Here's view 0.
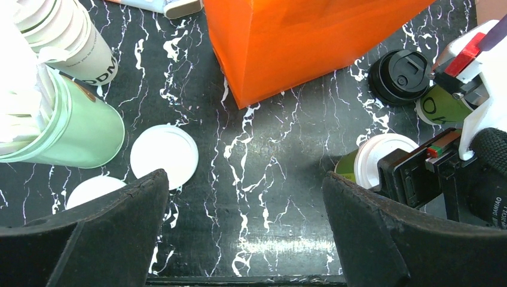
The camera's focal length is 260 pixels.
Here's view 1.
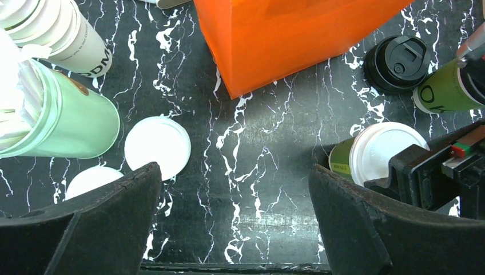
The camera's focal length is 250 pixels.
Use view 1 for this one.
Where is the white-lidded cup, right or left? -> Left.
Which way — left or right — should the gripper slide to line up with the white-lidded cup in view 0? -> Right.
